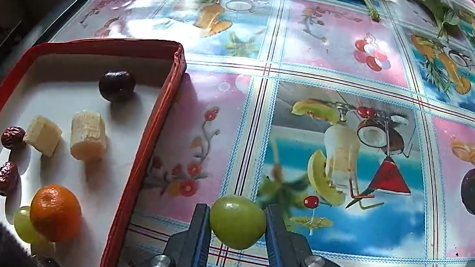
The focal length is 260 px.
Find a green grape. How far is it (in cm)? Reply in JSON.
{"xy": [236, 220], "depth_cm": 10.9}
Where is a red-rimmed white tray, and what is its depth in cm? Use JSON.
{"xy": [53, 81], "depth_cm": 22.1}
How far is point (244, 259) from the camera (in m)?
0.142
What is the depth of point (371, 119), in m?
0.189
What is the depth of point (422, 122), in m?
0.187
